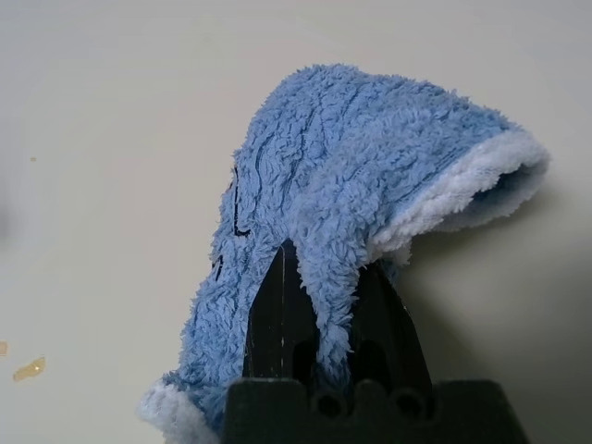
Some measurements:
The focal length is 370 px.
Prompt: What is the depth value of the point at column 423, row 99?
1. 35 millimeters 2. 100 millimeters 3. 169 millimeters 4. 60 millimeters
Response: 2.

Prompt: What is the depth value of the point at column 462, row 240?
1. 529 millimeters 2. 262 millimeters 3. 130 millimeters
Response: 3.

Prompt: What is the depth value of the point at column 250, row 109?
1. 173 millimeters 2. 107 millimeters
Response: 1.

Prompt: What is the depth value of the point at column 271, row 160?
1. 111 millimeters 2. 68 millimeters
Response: 1.

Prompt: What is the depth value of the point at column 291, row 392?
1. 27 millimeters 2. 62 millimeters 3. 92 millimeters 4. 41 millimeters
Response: 2.

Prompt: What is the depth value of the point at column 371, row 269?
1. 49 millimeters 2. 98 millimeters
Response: 2.

